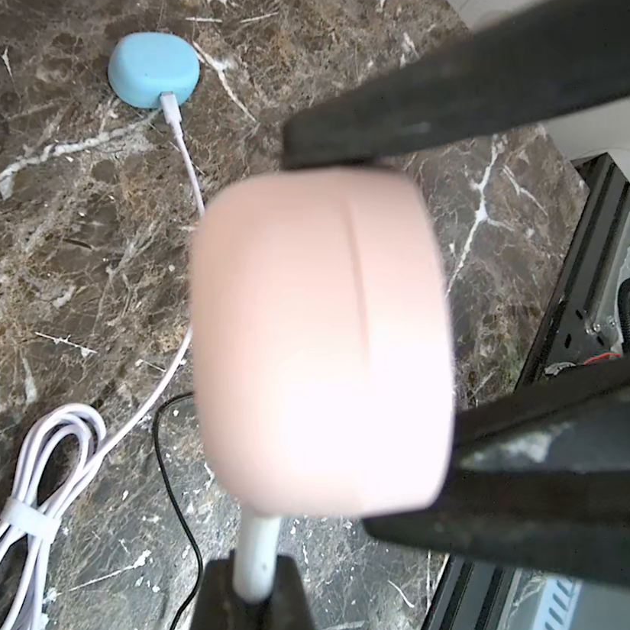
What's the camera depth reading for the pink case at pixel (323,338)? 5.2 cm.
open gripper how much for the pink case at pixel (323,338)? 2.7 cm.
